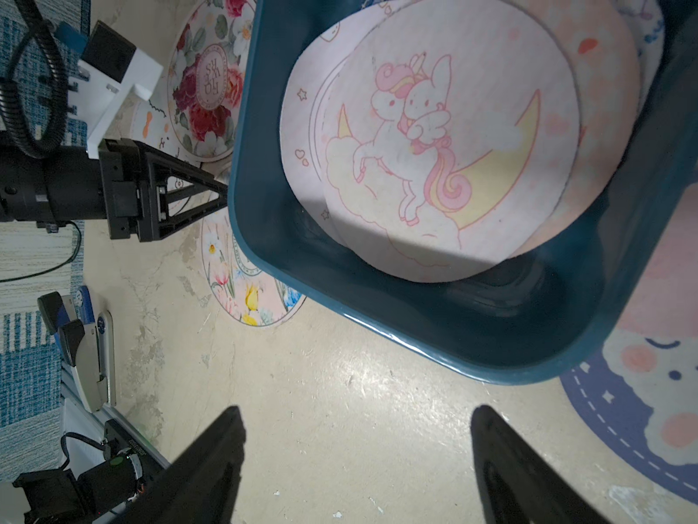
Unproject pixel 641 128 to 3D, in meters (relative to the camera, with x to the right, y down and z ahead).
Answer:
(0.149, -0.063, 0.144)

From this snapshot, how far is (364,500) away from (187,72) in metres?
0.490

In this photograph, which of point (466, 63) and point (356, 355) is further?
point (356, 355)

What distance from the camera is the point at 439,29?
0.194m

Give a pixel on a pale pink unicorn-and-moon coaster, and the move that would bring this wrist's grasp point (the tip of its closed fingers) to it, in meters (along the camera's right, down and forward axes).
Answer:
[433,136], offset (0.055, -0.130, 0.105)

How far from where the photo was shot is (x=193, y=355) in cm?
40.2

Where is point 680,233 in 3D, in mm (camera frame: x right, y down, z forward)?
(185, -15, 157)

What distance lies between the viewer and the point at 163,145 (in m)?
0.412

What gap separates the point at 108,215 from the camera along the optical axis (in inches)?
9.77

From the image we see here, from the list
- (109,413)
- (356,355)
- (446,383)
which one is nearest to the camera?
(446,383)

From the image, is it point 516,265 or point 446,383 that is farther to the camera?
point 446,383

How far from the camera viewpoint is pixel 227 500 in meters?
0.086

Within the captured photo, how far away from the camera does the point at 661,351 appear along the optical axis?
164 mm

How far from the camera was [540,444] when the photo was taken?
20.0cm

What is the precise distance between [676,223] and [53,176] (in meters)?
0.420

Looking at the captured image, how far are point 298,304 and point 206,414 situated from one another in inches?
8.60

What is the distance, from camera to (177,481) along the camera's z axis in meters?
0.067

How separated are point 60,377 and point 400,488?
77.9cm
